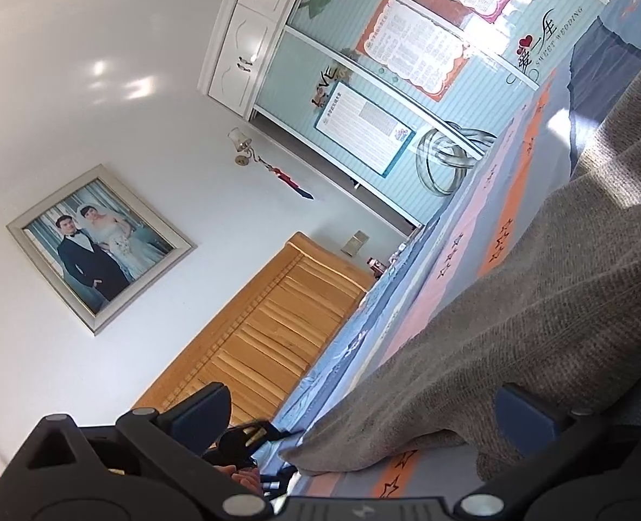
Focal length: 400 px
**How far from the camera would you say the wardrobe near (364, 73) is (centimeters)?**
248.4 centimeters

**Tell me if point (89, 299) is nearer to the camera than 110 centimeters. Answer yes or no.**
no

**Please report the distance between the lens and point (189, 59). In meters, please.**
2.801 meters

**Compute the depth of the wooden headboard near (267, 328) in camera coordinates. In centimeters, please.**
192.7 centimeters

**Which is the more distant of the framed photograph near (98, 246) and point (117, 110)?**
point (117, 110)

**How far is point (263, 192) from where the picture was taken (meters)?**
2.737 meters

